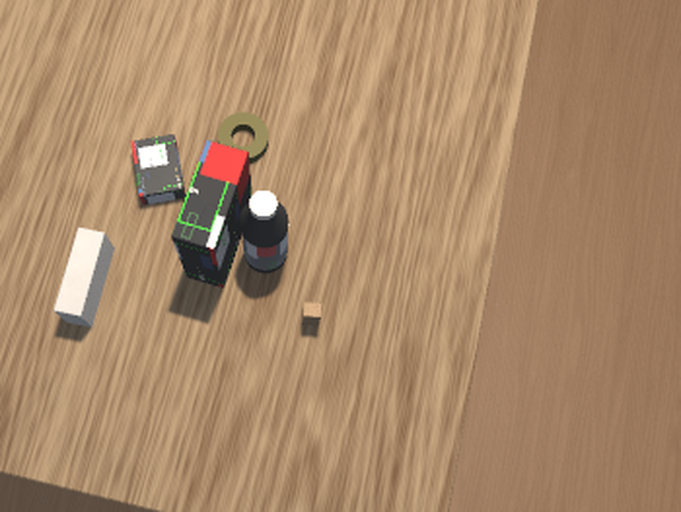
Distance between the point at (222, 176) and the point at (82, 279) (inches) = 9
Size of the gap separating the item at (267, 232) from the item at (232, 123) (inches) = 4
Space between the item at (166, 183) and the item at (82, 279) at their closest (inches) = 3
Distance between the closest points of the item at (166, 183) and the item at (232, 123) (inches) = 2
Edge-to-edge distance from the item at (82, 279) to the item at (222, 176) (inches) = 4
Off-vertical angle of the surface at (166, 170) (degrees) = 90
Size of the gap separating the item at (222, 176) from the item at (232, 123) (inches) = 2
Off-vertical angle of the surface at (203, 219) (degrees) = 90
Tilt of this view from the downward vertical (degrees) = 18
